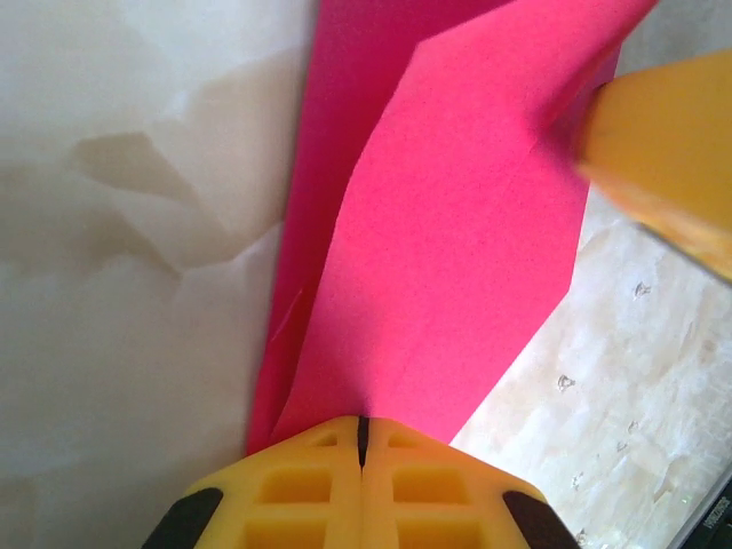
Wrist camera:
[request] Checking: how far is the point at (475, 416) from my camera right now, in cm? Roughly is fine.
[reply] The range from the camera to the point at (475, 416) is 12 centimetres.
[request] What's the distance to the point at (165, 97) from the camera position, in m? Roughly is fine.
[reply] From the viewpoint of this photo, the point at (165, 97) is 0.06 metres away.
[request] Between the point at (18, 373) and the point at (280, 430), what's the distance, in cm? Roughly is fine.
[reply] Between the point at (18, 373) and the point at (280, 430), the distance is 4 centimetres.
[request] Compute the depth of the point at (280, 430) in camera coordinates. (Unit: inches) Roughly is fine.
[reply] The range from the camera to the point at (280, 430) is 3 inches.
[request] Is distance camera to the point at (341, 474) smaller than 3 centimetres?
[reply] nope
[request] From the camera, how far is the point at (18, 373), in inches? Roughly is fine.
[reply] The point at (18, 373) lies at roughly 2 inches from the camera.
